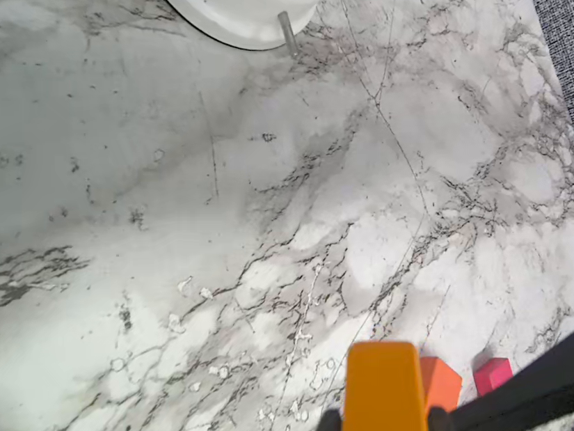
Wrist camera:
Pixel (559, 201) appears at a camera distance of 0.467m.
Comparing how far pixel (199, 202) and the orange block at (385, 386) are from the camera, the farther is pixel (199, 202).
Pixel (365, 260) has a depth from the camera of 0.302m.
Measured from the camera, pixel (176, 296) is 0.235m away.
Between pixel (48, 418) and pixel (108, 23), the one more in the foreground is pixel (48, 418).
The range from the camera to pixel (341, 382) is 0.275m.
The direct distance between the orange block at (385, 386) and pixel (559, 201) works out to 0.475m.
